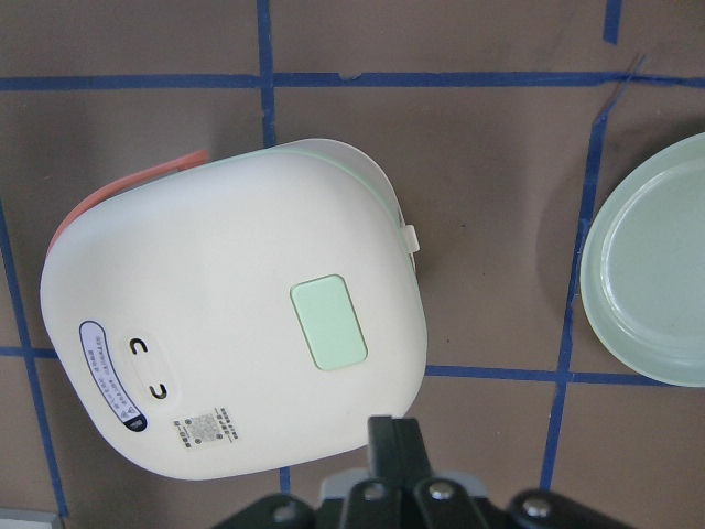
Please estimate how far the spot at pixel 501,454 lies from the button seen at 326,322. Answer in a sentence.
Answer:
A string stretched from the spot at pixel 501,454 to the button seen at 326,322 would measure 30.9 cm.
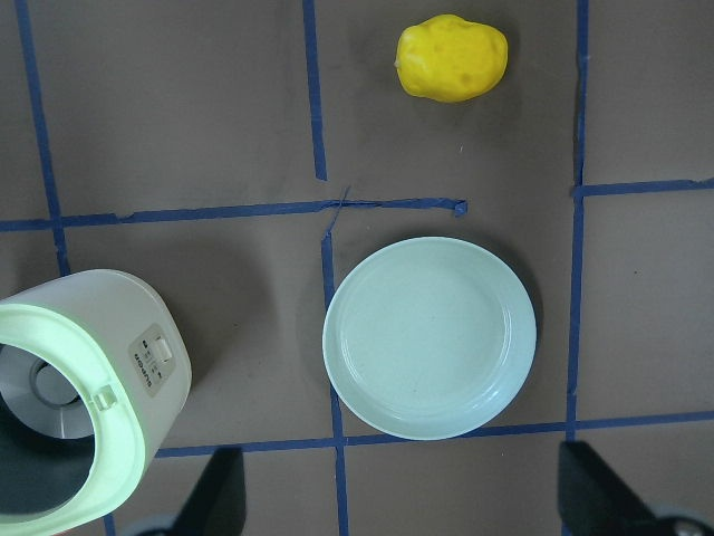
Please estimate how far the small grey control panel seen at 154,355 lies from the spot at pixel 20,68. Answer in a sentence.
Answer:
A string stretched from the small grey control panel seen at 154,355 to the spot at pixel 20,68 would measure 27.8 cm.
